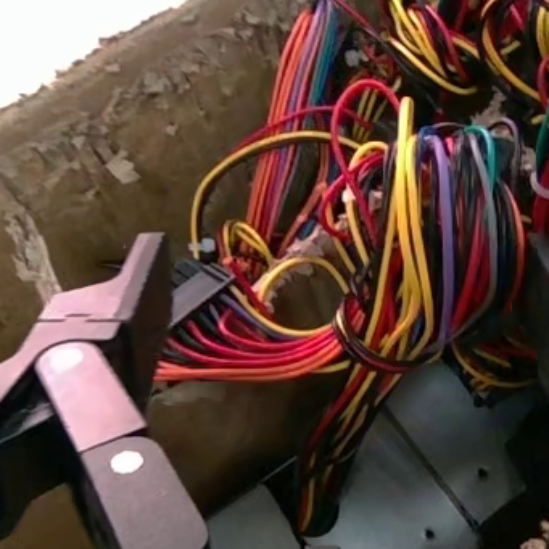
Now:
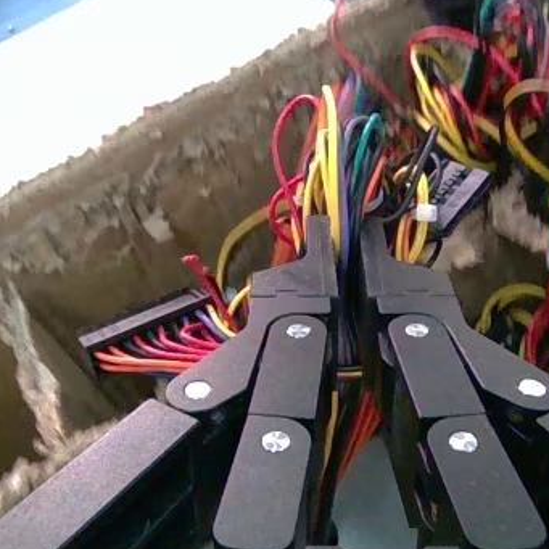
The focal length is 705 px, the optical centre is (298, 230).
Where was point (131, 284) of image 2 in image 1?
[100, 230]
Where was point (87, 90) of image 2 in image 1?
[59, 43]
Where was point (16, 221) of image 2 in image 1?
out of view
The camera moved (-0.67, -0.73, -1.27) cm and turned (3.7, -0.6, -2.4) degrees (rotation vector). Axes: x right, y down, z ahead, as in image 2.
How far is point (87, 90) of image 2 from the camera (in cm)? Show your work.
Same point in image 1: (59, 43)
Lens distortion: small
With the camera's turn undone = (59, 43) rotated by (-3.7, 0.6, 2.4) degrees = (78, 82)
Disparity in x = 78 - 87 = -9 px, too small to triangulate
Depth by eye ~ 75.4 cm
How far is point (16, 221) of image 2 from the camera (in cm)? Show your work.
Same point in image 1: out of view, so can't triangulate
Depth by eye ~ 24.6 cm
